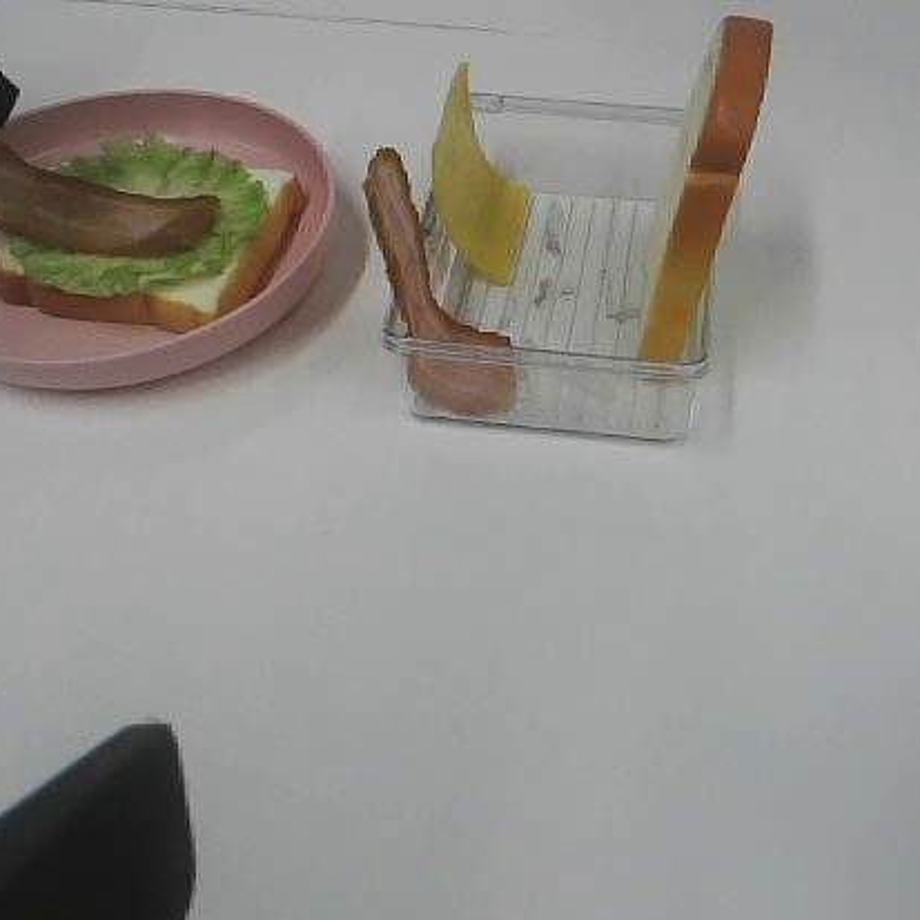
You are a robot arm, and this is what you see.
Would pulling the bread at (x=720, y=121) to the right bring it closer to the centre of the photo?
no

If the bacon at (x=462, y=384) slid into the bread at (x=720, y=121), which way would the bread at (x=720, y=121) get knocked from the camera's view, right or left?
right

